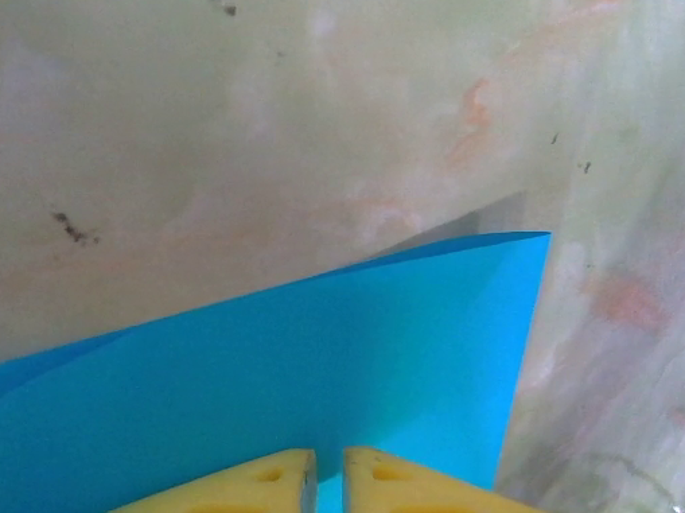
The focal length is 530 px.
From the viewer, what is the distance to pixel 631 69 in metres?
0.121

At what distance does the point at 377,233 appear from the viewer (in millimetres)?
86

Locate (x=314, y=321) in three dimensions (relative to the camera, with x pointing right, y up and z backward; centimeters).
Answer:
(-0.4, -1.0, -8.1)

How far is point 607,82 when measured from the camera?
0.117 meters

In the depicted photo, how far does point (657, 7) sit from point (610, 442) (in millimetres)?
142

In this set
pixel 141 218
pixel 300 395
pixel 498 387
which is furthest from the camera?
pixel 498 387

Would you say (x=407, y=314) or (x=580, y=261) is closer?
(x=407, y=314)

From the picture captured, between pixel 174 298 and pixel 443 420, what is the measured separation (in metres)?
0.065

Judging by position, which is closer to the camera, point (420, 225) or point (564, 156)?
point (420, 225)

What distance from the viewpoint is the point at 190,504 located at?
6.8 cm

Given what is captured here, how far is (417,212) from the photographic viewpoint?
91mm

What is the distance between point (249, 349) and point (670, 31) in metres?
0.123

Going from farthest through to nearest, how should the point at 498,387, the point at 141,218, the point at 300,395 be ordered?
the point at 498,387 > the point at 300,395 > the point at 141,218

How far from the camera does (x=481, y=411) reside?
0.114 meters

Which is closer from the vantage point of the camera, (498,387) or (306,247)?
(306,247)

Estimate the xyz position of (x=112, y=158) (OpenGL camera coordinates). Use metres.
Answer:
(-0.025, 0.011, -0.057)

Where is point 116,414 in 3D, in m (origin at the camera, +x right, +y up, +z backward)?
(-0.028, -0.020, -0.064)

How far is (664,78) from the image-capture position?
0.132 m

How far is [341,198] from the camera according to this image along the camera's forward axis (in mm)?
79

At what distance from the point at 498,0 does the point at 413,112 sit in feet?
0.080

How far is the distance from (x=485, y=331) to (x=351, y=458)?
3.9 centimetres

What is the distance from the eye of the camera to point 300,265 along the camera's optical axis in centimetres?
7.8

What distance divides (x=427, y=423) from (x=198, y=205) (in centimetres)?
6.6
